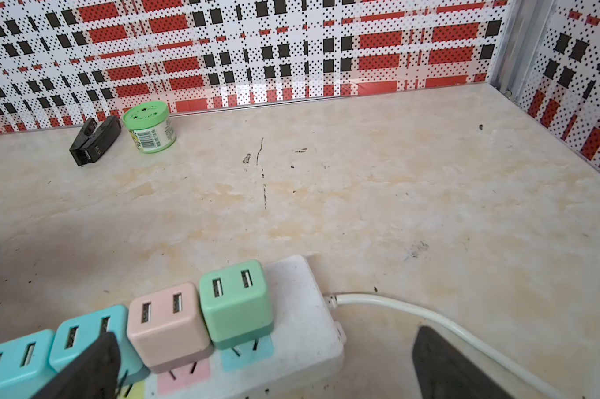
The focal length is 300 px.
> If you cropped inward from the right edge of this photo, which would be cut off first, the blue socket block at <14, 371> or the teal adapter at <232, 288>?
the teal adapter
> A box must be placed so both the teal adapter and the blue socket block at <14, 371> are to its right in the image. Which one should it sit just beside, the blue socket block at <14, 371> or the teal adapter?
the blue socket block
